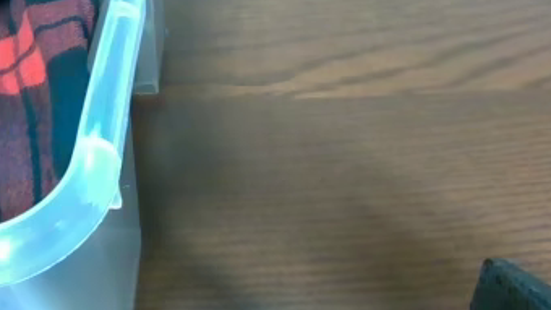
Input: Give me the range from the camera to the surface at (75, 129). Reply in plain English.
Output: It's 6.0 inches away.
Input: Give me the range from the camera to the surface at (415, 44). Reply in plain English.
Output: It's 14.3 inches away.
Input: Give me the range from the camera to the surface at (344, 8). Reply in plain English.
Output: It's 15.3 inches away.
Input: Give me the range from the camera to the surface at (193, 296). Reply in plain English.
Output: It's 9.5 inches away.
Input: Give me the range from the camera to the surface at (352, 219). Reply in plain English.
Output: It's 10.8 inches away.
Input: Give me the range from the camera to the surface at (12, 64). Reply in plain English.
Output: It's 6.8 inches away.
